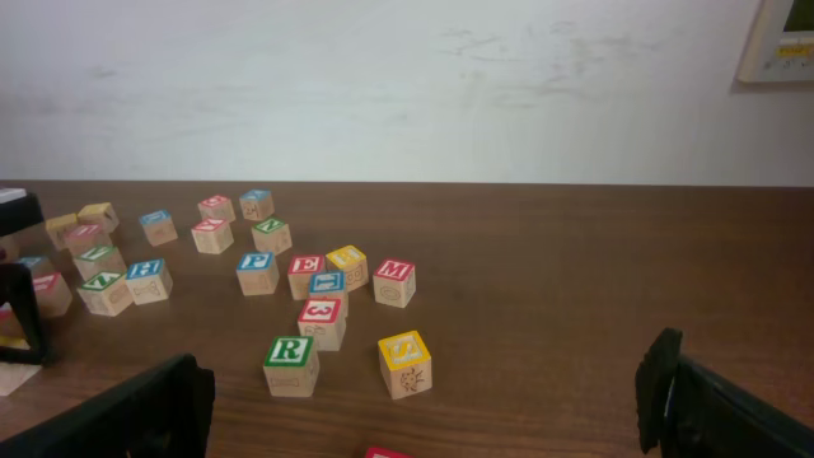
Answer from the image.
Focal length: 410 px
### Is the red-lettered block at [394, 275] left or right of the gripper, and by how much? Report lengths in centimeters. Roughly is fine.
Left 1 cm

### How far must the fingertips go to be at the yellow block at [405, 351]? Report lengths in centimeters. Roughly is fine.
20 cm

